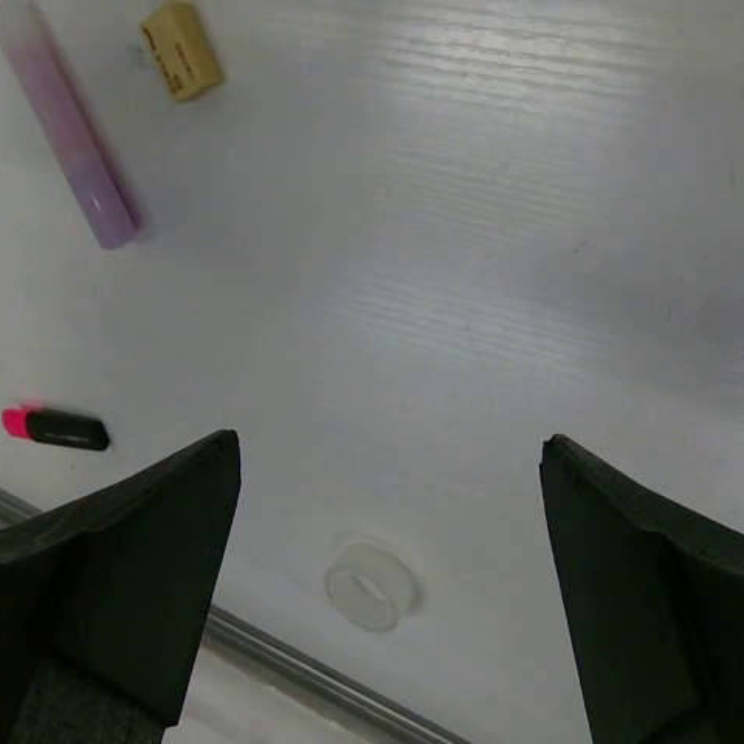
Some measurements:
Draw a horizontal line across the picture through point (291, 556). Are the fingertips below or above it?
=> The fingertips appear above point (291, 556) in the picture.
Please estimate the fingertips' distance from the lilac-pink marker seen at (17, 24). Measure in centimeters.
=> Something like 29.7 centimeters.
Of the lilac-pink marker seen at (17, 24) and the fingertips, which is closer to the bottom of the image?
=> The fingertips are closer to the bottom edge than the lilac-pink marker seen at (17, 24).
